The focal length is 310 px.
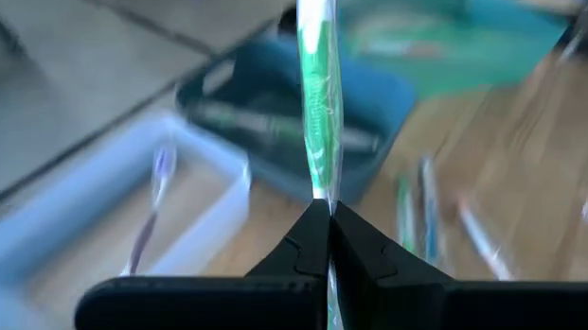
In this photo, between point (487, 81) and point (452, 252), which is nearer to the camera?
point (452, 252)

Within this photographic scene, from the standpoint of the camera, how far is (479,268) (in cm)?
24.6

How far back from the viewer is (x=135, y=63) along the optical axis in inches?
82.92

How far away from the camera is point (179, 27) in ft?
7.903

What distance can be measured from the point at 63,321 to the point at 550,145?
0.482 meters

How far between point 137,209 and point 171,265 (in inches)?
4.05

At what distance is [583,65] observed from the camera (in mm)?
408

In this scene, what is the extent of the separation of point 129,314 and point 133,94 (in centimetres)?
213.4

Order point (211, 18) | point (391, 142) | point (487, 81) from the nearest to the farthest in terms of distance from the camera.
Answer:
point (391, 142) < point (487, 81) < point (211, 18)

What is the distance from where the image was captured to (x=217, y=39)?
2256 millimetres

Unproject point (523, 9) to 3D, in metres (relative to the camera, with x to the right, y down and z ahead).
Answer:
(0.299, -0.203, 0.393)

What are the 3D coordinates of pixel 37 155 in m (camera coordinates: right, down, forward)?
(-1.329, -0.049, 1.589)

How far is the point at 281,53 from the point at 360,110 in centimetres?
11.0

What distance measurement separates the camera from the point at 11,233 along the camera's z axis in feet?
0.770

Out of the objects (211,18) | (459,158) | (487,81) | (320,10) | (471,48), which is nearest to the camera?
(320,10)

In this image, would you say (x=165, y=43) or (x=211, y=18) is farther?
(x=211, y=18)

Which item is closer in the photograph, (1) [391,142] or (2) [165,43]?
(1) [391,142]

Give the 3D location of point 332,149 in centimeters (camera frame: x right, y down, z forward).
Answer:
(1.3, -0.5, 10.4)

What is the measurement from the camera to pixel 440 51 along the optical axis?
17.47 inches

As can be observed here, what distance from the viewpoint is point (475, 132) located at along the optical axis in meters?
0.342

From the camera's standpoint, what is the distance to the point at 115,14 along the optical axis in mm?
2632

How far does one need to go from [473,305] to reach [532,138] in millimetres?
386

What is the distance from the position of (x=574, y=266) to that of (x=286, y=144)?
0.881 feet
